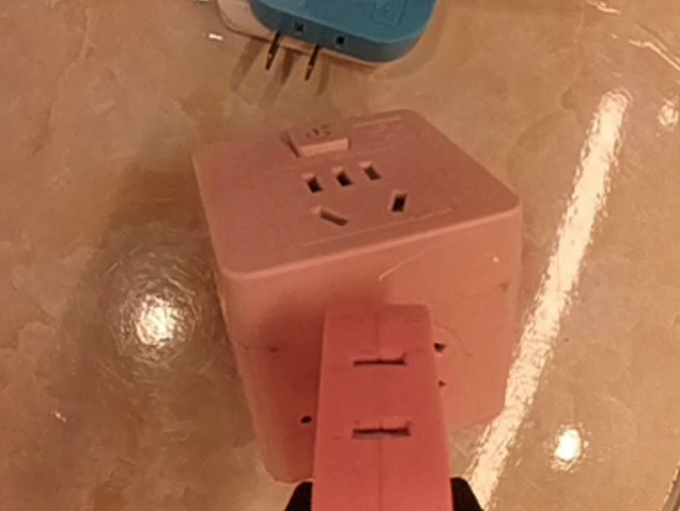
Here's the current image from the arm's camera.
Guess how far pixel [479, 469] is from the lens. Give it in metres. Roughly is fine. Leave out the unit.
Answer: 0.20
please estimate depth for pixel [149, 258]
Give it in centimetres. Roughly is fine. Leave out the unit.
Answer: 19
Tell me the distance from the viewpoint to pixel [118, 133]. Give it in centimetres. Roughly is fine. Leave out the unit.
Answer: 19
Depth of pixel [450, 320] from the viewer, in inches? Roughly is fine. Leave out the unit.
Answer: 5
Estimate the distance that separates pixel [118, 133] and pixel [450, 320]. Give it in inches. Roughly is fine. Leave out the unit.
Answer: 5
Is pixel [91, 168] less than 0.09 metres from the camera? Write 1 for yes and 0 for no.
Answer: 0
